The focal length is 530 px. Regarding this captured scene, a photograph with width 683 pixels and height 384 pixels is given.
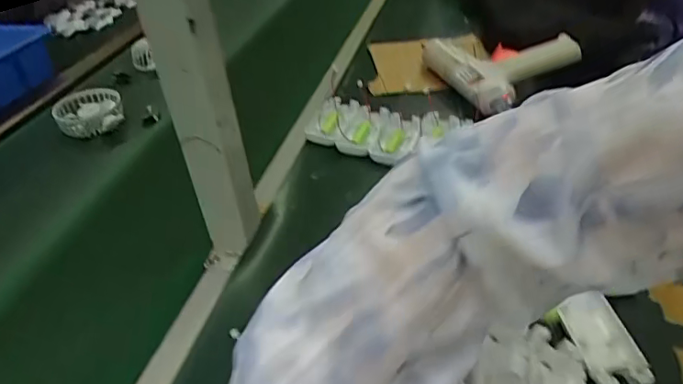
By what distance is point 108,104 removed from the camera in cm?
69.5

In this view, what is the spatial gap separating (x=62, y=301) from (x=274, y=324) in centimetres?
33.6

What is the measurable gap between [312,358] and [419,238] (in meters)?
0.070

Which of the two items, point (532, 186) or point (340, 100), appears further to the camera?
point (340, 100)

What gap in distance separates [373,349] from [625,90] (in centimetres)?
14.6

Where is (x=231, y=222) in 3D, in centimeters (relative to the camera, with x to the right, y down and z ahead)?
(-9.9, 2.8, 47.8)

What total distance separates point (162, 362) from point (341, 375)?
0.269 m

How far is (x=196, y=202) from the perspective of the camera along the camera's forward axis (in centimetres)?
46.7

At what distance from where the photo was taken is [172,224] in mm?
478

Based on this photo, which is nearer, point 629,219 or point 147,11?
point 629,219

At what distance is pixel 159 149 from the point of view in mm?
439

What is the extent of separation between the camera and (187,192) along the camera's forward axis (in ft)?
1.514

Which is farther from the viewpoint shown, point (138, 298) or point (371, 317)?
point (138, 298)

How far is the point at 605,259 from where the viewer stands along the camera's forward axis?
0.733ft

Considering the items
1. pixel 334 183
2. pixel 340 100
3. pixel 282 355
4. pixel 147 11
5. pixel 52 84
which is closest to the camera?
pixel 282 355

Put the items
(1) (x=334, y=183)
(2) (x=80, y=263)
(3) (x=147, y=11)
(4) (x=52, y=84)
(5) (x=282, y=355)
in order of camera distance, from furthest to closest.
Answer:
1. (4) (x=52, y=84)
2. (1) (x=334, y=183)
3. (2) (x=80, y=263)
4. (3) (x=147, y=11)
5. (5) (x=282, y=355)

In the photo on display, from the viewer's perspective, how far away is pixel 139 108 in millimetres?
709

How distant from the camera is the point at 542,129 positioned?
232mm

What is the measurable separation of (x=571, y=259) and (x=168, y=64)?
0.292m

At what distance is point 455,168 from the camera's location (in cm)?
24.5

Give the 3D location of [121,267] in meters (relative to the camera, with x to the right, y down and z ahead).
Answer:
(-0.204, 0.070, 0.492)

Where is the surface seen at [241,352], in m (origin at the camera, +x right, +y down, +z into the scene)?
(-0.046, 0.074, 0.246)

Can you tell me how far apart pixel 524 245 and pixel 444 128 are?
438mm
